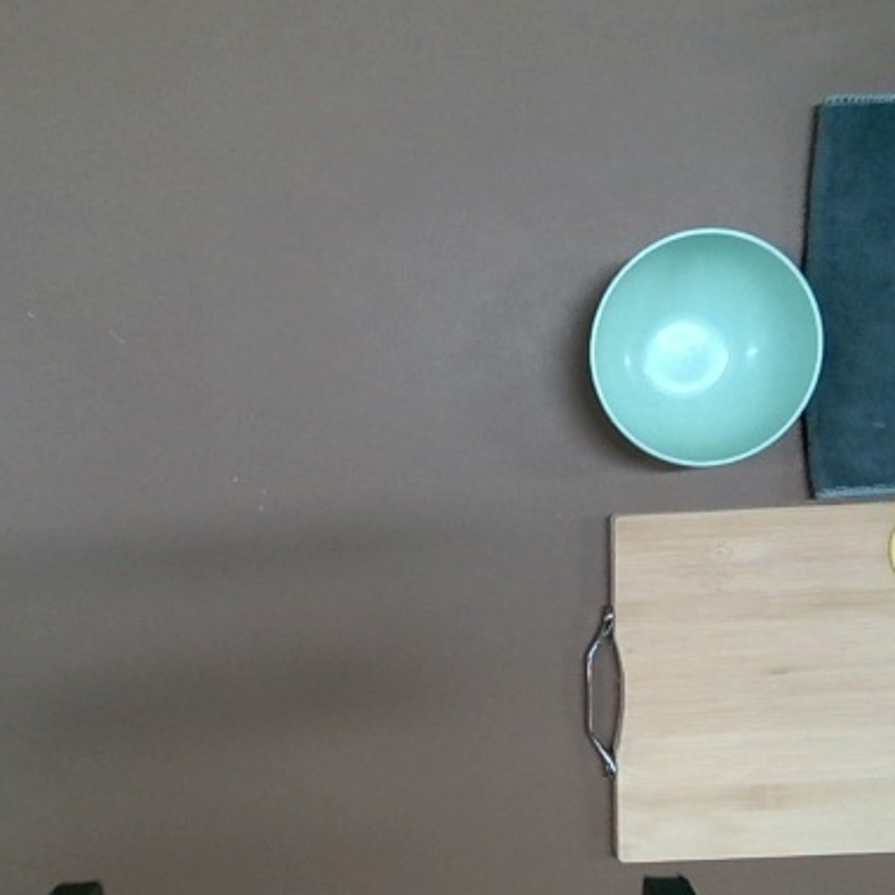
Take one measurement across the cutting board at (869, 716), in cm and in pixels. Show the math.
True size ~ 23.6 cm
Opposite edges: (862, 503), (875, 850)
Apparent size = sqrt((875 - 862)**2 + (850 - 503)**2) = 347 px
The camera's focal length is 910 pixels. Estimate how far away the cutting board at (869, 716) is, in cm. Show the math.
Depth = focal length * true size / apparent size = 910 * 23.6 / 347 = 61.9 cm
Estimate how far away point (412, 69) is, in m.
0.543
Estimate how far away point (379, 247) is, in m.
0.561
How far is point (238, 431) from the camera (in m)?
0.580
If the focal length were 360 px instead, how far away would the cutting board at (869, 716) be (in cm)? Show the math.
Depth = focal length * true size / apparent size = 360 * 23.6 / 347 = 24.5 cm
